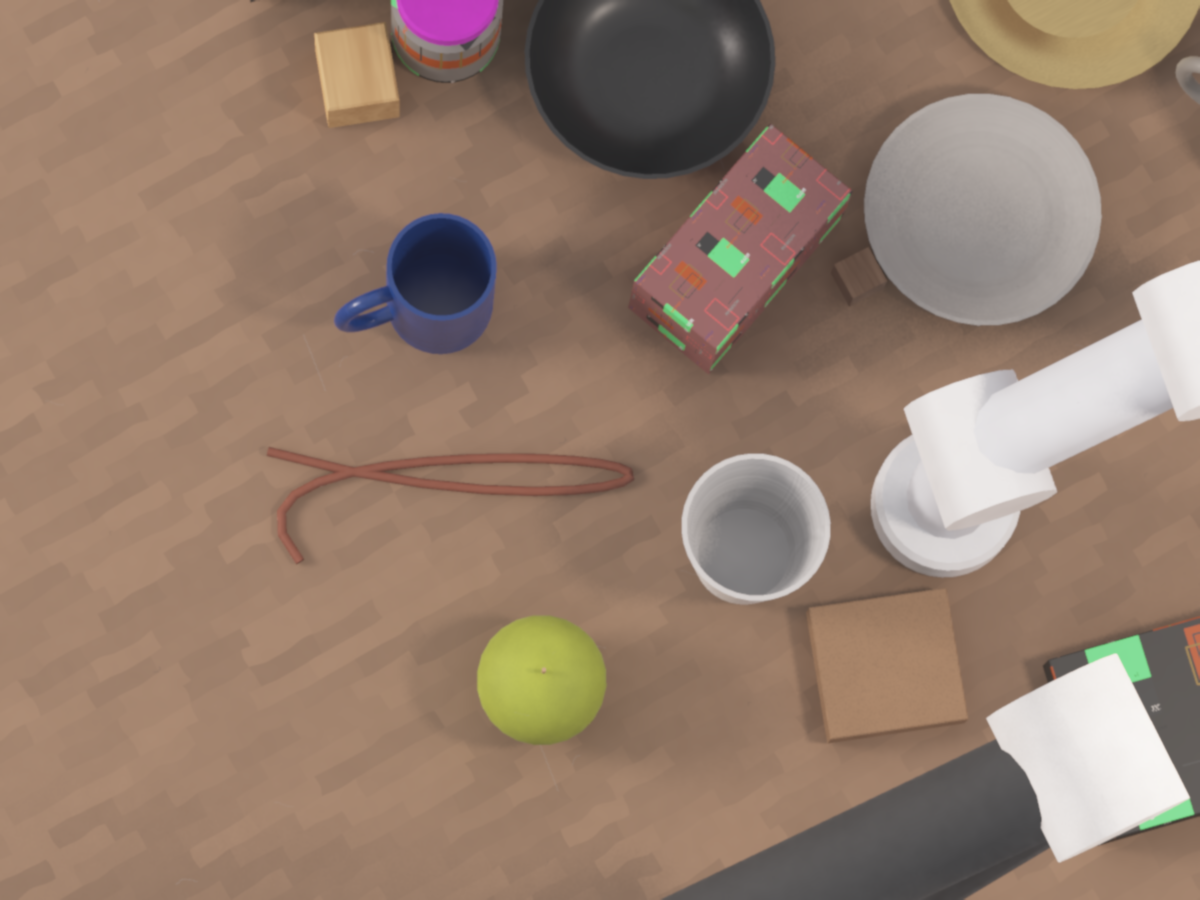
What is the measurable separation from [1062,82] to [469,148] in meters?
0.38

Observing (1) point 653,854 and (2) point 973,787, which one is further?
(1) point 653,854

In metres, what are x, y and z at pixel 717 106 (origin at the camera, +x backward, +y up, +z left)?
(-2.917, 0.217, -0.074)

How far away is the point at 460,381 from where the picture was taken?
2.89m

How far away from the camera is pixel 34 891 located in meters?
2.82

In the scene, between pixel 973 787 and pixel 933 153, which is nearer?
pixel 973 787

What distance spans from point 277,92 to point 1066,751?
0.93 metres

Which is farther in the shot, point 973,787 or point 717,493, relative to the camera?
point 717,493

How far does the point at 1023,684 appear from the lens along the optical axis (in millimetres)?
2866

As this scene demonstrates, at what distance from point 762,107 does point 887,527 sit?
27.5cm

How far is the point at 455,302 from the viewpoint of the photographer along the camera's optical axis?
2.89 metres

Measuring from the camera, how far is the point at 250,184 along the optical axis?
2904mm

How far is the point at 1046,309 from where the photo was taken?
2911 millimetres

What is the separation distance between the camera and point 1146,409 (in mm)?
2586

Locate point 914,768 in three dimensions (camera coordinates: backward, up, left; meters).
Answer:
(-2.854, -0.197, -0.194)

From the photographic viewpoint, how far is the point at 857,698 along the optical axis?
111.73 inches

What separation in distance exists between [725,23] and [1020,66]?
18.9 centimetres
